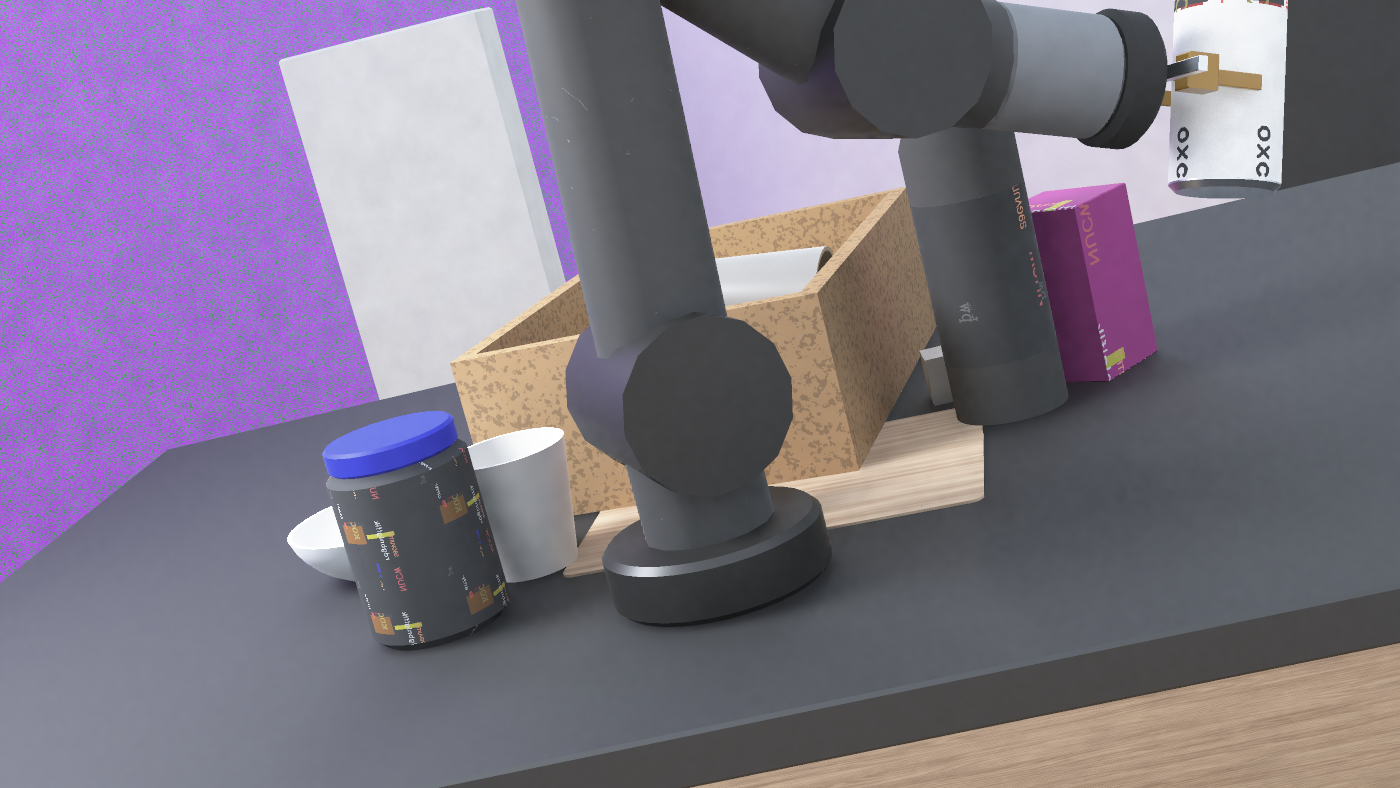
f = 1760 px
closer: the box seen at (1093, 280) or the jar: the jar
the box seen at (1093, 280) span: 0.132m
est. length of the jar: 0.134m
the cup seen at (527, 501) depth: 1.070m
width of the cup seen at (527, 501): 0.053m
width (the jar): 0.082m
